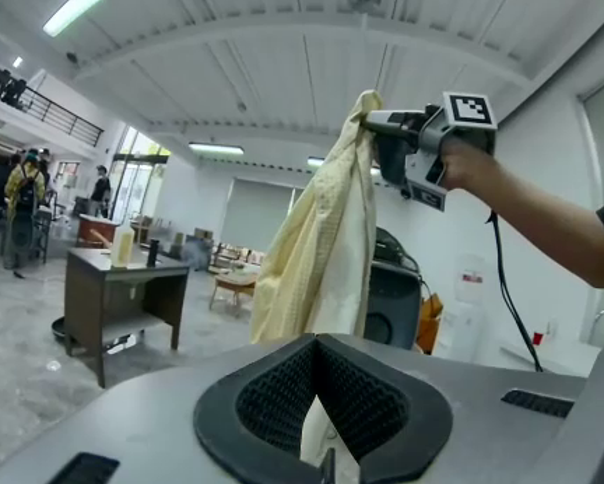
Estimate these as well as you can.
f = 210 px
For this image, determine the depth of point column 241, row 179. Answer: Estimated at 4484 mm.
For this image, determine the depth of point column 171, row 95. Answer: Estimated at 2577 mm.
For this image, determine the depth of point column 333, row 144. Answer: Estimated at 3081 mm.
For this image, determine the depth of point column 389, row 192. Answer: Estimated at 4331 mm.
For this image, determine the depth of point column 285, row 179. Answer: Estimated at 4433 mm.
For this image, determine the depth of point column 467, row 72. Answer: Estimated at 1269 mm.
